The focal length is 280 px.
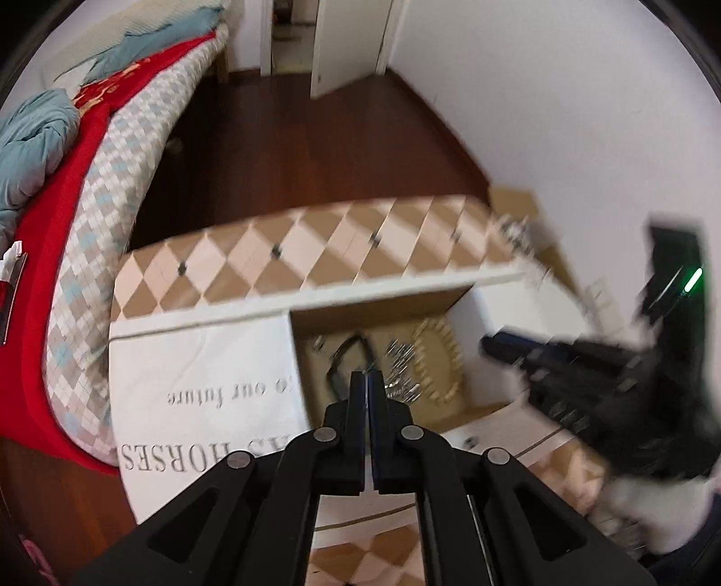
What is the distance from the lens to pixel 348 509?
0.706ft

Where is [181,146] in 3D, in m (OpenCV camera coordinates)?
(-0.866, -0.764, 0.950)

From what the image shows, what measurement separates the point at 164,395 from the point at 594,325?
1.068 m

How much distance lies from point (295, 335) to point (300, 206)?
77.6 centimetres

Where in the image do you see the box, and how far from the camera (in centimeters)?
[478,311], 25.2 centimeters

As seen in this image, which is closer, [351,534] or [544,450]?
[351,534]

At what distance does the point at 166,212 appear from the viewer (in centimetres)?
81.9

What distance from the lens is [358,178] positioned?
1.023 m

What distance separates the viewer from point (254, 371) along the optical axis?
25.6 cm

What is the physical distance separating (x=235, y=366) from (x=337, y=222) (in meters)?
0.213

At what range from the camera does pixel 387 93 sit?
1432mm

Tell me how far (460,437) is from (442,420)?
1.18 inches

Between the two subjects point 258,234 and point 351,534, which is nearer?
point 351,534

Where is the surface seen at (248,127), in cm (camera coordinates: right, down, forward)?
(-56.6, -88.6, 108.0)

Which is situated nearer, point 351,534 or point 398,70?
point 351,534

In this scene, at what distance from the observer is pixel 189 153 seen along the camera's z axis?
0.960 metres

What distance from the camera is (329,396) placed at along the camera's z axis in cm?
25.8

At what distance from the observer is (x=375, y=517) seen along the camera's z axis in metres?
0.215
